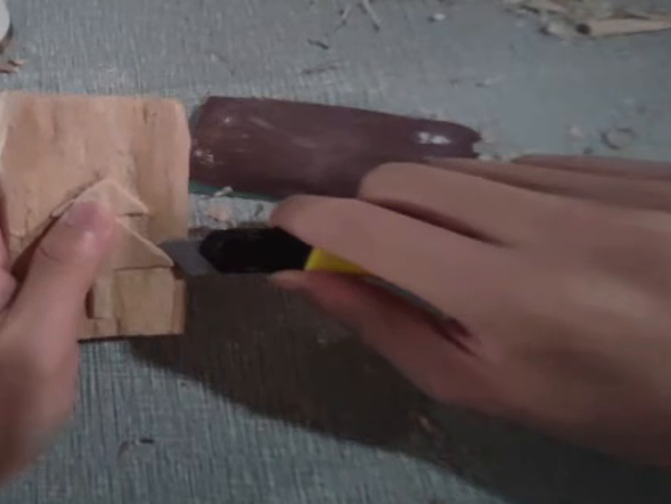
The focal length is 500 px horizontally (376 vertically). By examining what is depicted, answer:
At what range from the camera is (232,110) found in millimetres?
242

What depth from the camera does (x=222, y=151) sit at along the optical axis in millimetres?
228

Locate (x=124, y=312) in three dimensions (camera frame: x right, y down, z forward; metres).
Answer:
(-0.069, 0.032, 0.177)

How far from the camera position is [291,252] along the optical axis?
18.3cm

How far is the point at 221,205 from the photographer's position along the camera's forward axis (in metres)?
0.233

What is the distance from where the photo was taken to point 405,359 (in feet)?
0.597

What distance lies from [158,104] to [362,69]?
0.463 feet

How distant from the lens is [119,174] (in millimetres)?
158

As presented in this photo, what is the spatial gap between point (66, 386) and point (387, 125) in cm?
19.9

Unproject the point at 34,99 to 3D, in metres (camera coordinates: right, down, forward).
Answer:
(-0.083, -0.062, 0.132)

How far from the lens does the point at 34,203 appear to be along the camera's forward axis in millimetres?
143

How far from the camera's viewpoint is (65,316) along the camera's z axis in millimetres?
138

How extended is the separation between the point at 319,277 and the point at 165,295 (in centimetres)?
5.3

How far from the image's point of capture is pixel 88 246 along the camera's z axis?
146mm

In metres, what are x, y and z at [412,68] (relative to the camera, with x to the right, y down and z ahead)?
(0.036, -0.116, 0.278)
